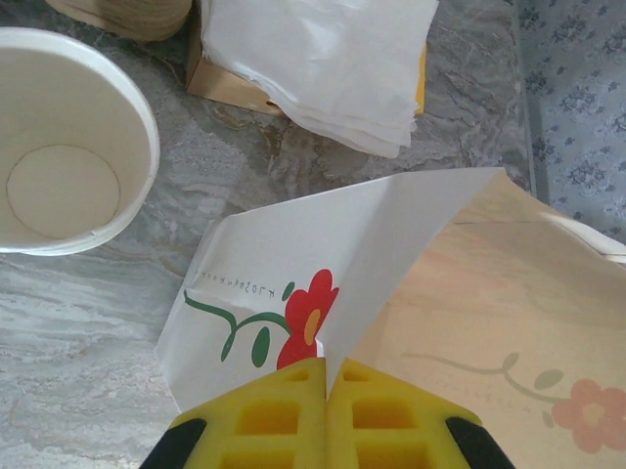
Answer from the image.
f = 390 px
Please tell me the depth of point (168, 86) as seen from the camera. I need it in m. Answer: It's roughly 0.330 metres from the lens.
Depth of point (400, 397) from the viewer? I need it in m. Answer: It's roughly 0.070 metres from the lens.
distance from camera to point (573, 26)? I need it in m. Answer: The depth is 0.584 metres.
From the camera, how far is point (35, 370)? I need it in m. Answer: It's 0.265 metres away.
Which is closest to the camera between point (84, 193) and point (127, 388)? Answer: It looks like point (84, 193) is nearer.
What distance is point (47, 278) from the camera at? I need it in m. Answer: Maybe 0.274 metres.
